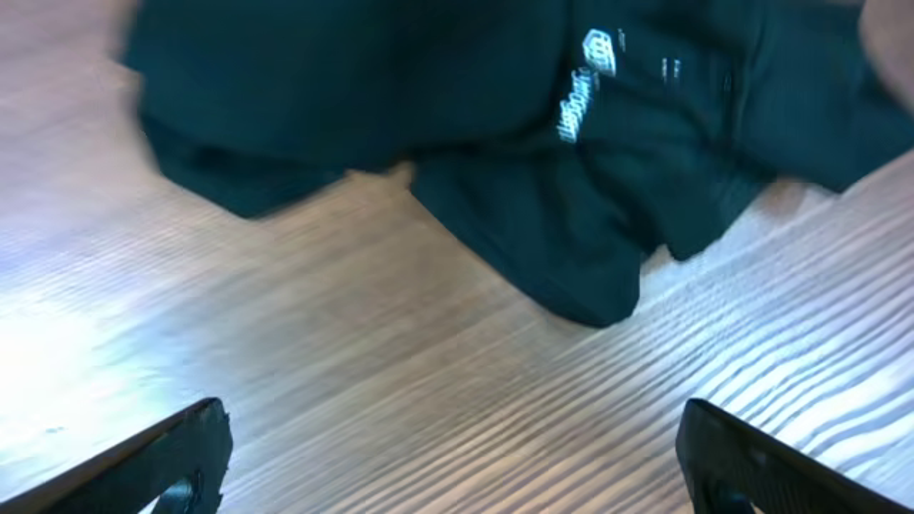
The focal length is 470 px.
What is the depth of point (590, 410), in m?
0.26
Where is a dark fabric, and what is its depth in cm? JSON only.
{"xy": [693, 120], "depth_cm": 28.0}
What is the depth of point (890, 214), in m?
0.30
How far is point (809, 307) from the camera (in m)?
0.28
